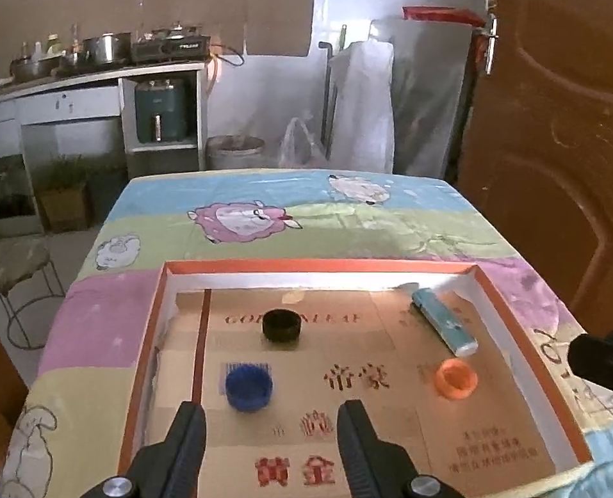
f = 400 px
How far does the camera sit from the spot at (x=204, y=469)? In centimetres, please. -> about 19.8 cm
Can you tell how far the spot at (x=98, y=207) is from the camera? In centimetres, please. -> about 169.3 cm
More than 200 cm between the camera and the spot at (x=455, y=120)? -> no
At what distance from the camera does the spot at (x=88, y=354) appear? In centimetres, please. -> about 26.3 cm
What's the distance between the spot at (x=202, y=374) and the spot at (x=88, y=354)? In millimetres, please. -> about 98 mm
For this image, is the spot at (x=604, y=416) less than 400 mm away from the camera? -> yes
